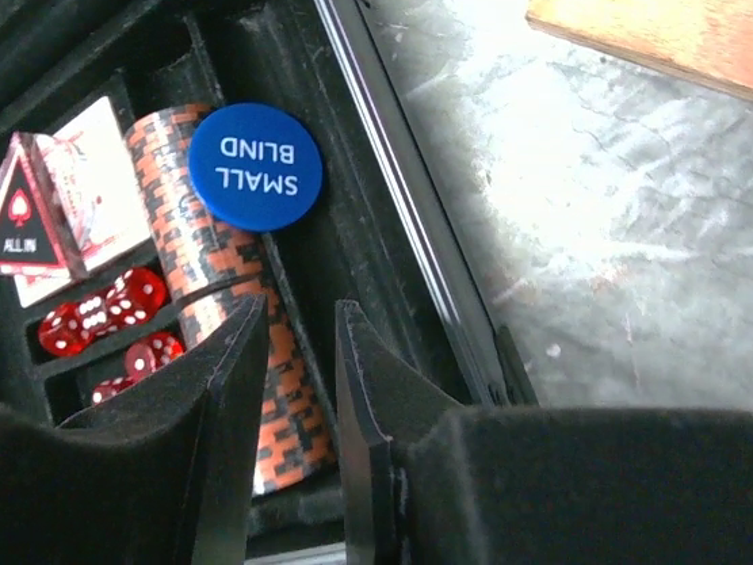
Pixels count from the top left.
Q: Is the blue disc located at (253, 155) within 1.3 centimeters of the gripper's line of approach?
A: No
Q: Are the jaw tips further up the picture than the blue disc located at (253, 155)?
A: No.
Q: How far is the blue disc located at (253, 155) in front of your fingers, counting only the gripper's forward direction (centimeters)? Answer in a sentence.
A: The along-axis distance from the fingertips to the blue disc located at (253, 155) works out to 7.6 centimeters.
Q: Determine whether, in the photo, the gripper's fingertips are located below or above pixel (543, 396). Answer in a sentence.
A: In the photo, the gripper's fingertips are above pixel (543, 396).
